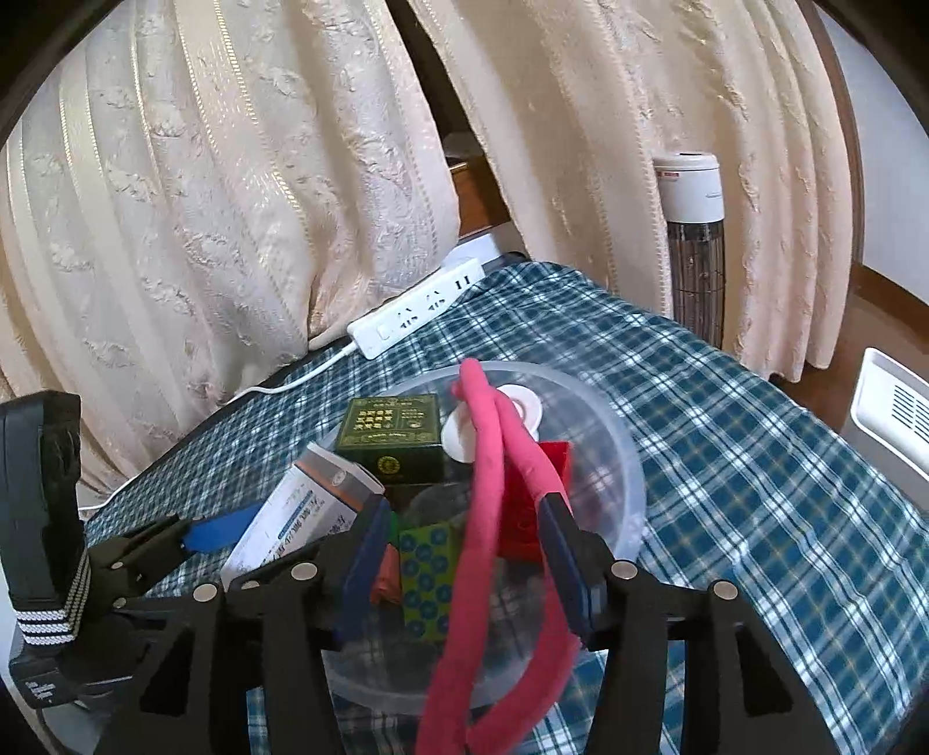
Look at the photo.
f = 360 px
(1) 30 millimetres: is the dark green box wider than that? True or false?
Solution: true
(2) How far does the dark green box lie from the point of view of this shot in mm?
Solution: Depth: 211 millimetres.
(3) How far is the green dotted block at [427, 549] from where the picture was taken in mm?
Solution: The depth is 170 millimetres.
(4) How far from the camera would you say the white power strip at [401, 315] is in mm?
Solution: The white power strip at [401, 315] sits about 411 millimetres away.
